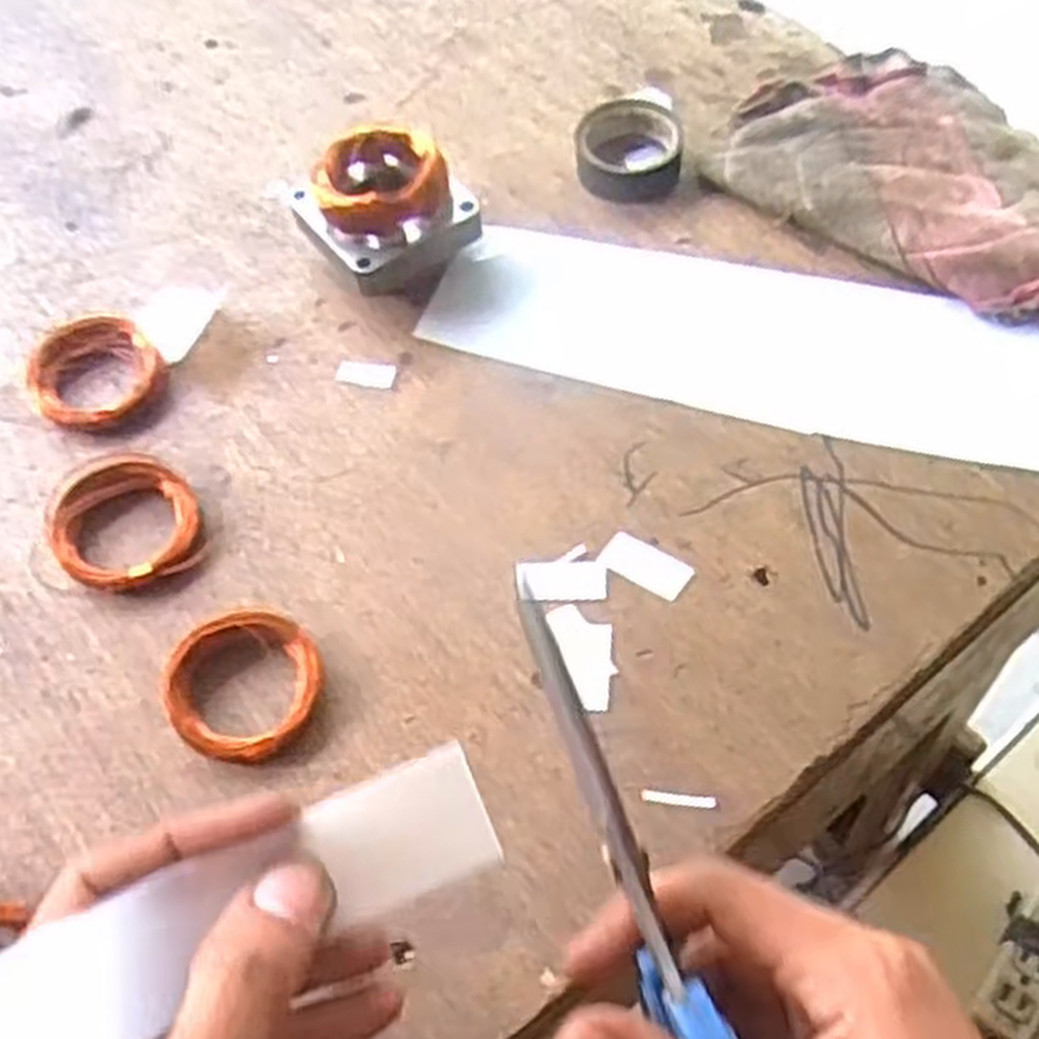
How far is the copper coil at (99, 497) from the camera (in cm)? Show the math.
Opposite edges: (45, 523), (205, 523)
Actual size ≈ 5.8 cm
Size in the image = 205 - 45 = 160 px
Focal length ≈ 1080 px
Distance = focal length · actual size / size in the image = 1080 · 5.8 / 160 = 39.1 cm
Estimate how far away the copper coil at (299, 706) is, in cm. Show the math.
Opposite edges: (161, 684), (325, 684)
Actual size ≈ 5.5 cm
Size in the image = 325 - 161 = 164 px
Distance = focal length · actual size / size in the image = 1080 · 5.5 / 164 = 36.2 cm
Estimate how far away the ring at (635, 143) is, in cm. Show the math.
Opposite edges: (574, 150), (684, 150)
Actual size ≈ 4.9 cm
Size in the image = 684 - 574 = 110 px
Distance = focal length · actual size / size in the image = 1080 · 4.9 / 110 = 48.1 cm
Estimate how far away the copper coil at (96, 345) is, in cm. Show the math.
Opposite edges: (25, 374), (168, 374)
Actual size ≈ 5.6 cm
Size in the image = 168 - 25 = 143 px
Distance = focal length · actual size / size in the image = 1080 · 5.6 / 143 = 42.3 cm
